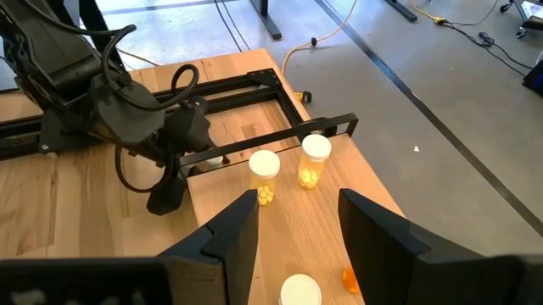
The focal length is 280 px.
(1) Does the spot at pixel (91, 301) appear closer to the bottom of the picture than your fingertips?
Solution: yes
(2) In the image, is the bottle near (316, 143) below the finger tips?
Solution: no
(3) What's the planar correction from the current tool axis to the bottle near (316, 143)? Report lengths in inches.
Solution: 1.0 inches to the right / 0.9 inches down
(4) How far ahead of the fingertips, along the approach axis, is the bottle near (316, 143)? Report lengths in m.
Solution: 0.139 metres
